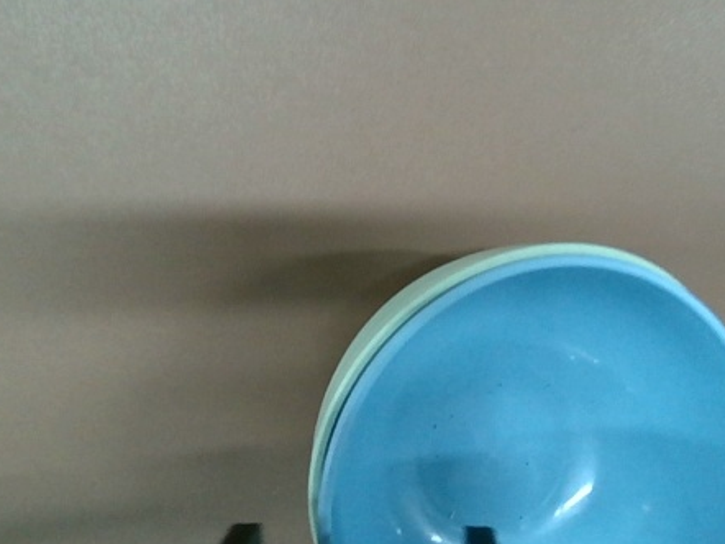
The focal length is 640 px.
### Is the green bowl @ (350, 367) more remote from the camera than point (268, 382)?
nope

